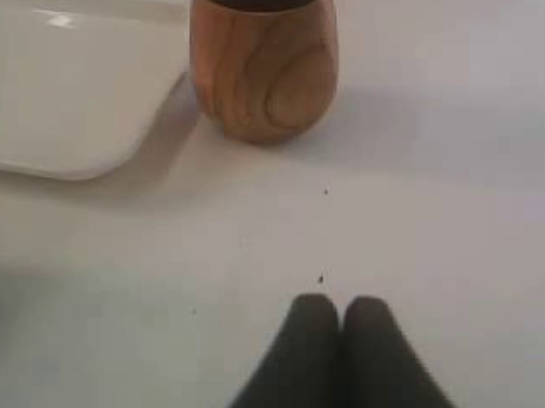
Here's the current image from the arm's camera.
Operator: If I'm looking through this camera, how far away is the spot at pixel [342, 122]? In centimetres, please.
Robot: 44.4 centimetres
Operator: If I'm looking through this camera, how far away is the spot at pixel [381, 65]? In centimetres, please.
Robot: 49.1 centimetres
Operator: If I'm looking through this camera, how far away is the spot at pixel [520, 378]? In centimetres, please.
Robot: 30.7 centimetres
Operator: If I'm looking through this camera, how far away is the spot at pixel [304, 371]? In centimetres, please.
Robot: 9.5 centimetres
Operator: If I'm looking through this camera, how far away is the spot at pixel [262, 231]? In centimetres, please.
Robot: 37.5 centimetres
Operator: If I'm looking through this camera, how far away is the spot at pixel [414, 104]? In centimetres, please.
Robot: 45.6 centimetres
